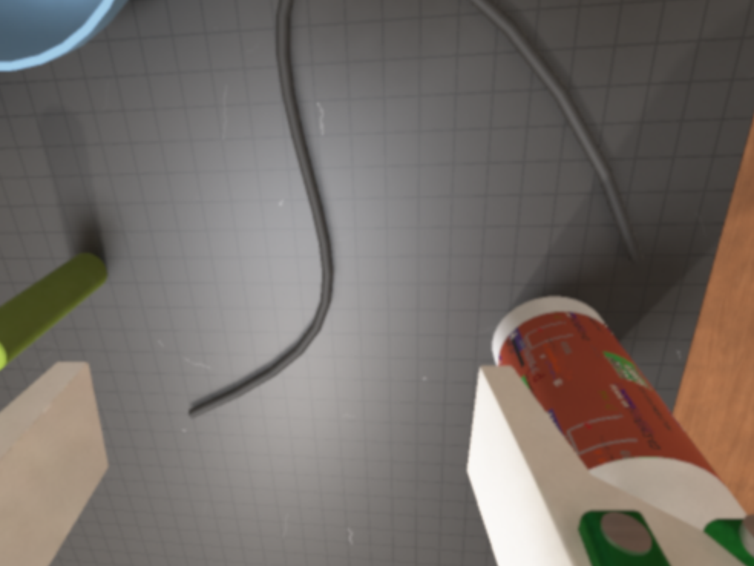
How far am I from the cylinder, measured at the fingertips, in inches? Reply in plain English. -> The straight-line distance between the gripper tips and the cylinder is 7.6 inches.
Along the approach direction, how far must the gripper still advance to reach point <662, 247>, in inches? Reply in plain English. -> The forward distance from the fingertips along the approach axis to point <662, 247> is 6.0 inches.
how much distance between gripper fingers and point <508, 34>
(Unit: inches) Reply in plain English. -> The gap from the gripper tips to point <508, 34> is around 7.4 inches.
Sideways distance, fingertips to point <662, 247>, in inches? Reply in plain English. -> The horizontal offset in the image from the tool tip to point <662, 247> is 6.8 inches to the right.
